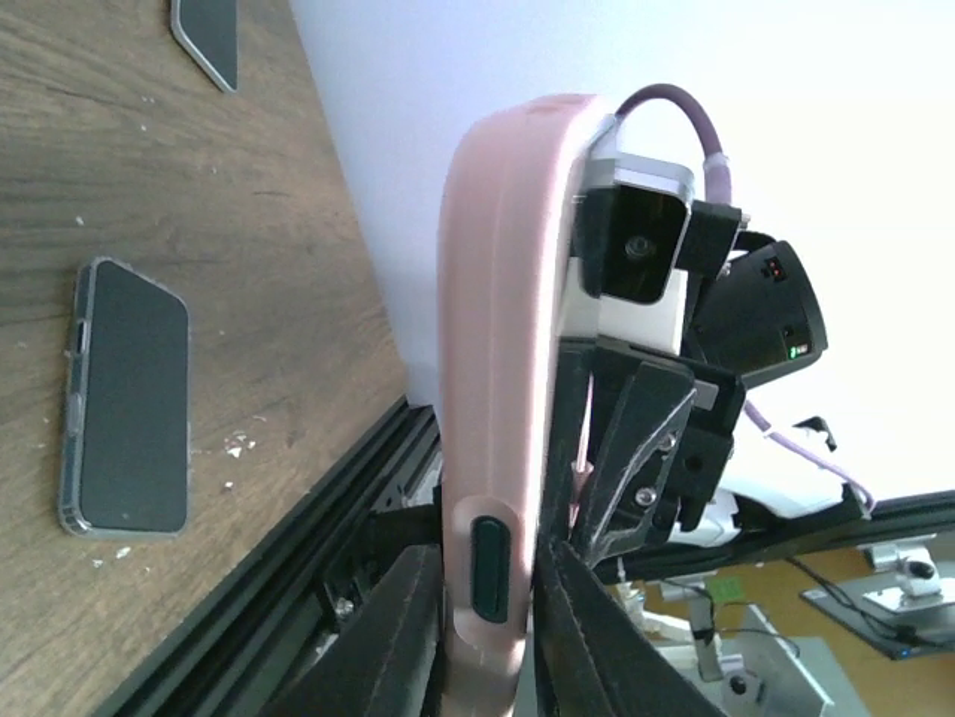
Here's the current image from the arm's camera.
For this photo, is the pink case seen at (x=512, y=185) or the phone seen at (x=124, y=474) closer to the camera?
The pink case, I think.
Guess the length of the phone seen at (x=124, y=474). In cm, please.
About 14.9 centimeters, I think.
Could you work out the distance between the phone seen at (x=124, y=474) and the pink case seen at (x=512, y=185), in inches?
That's roughly 11.9 inches.
